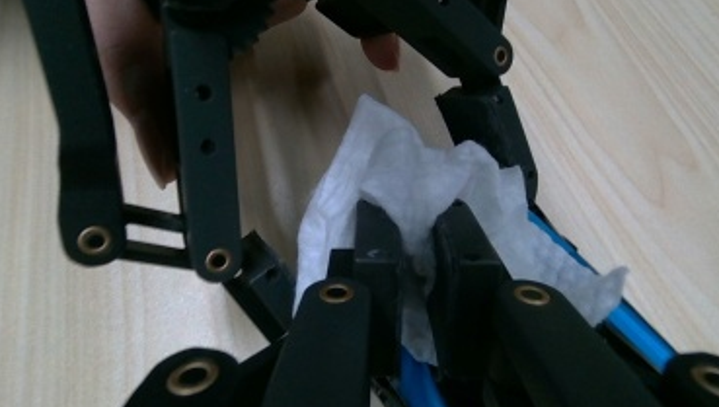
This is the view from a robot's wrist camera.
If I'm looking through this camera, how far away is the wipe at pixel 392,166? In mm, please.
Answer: 83 mm
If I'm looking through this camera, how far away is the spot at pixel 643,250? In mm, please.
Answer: 140 mm
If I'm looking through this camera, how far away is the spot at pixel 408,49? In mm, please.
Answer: 178 mm
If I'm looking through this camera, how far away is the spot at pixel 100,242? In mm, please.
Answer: 81 mm
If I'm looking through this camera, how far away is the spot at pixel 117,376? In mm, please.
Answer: 122 mm
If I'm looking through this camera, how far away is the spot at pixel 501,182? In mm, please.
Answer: 94 mm
